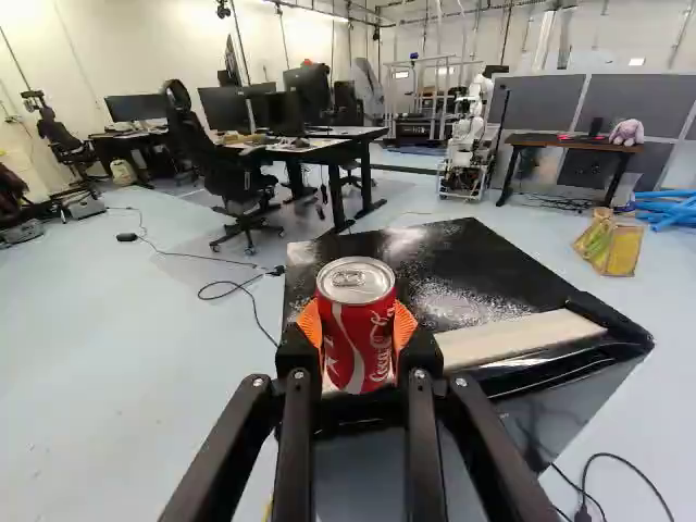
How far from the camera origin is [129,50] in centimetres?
405.8

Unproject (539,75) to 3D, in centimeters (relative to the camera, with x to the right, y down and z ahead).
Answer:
(182.1, -197.1, 254.4)

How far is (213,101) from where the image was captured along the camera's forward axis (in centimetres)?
244.8

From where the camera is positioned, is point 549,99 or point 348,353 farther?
point 549,99

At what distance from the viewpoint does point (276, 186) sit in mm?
3736

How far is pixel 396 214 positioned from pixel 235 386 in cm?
216.4

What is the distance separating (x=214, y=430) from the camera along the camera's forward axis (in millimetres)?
102

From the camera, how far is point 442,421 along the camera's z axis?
11.9cm

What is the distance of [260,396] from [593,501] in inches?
48.74

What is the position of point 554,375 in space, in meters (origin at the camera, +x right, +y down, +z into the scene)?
(0.238, 0.126, 0.312)

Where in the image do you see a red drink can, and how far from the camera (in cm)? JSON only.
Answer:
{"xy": [357, 327], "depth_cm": 17.7}

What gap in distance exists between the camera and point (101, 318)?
5.186 feet

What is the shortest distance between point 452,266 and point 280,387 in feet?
1.406

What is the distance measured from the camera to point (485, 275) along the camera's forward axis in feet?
1.513

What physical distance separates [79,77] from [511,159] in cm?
624.9

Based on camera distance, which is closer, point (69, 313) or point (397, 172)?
point (69, 313)

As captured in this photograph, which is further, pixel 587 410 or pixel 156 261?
pixel 156 261

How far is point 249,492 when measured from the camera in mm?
823
